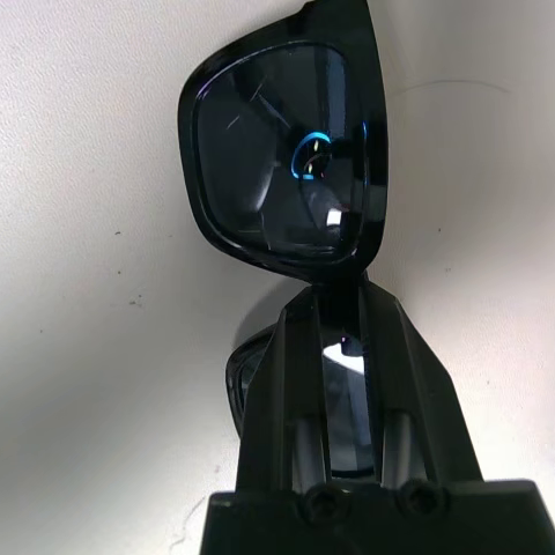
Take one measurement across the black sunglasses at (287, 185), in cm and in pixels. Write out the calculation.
True span ≈ 6.8 cm
Endpoints: (272, 24), (297, 277)
Apparent span = √((297 − 272)² + (277 − 24)²) = 254 px
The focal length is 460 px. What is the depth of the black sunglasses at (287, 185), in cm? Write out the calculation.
Distance from the camera = focal length × true span / apparent span = 460 × 6.8 / 254 = 12.3 cm
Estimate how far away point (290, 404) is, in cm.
8.8
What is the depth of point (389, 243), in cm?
14.7
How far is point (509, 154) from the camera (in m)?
0.145
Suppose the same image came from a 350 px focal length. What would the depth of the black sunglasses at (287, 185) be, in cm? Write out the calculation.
Distance from the camera = focal length × true span / apparent span = 350 × 6.8 / 254 = 9.4 cm
